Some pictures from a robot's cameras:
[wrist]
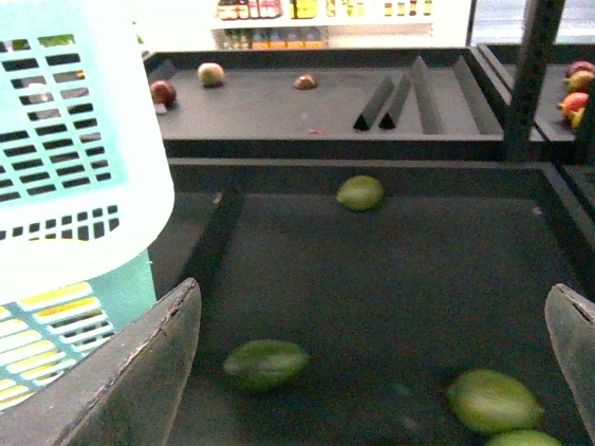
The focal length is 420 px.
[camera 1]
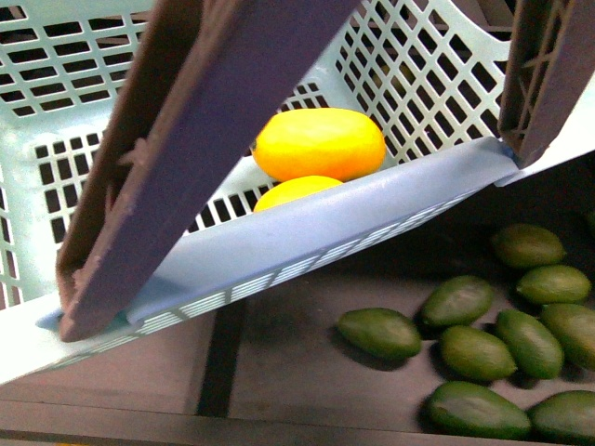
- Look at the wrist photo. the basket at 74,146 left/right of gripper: Left.
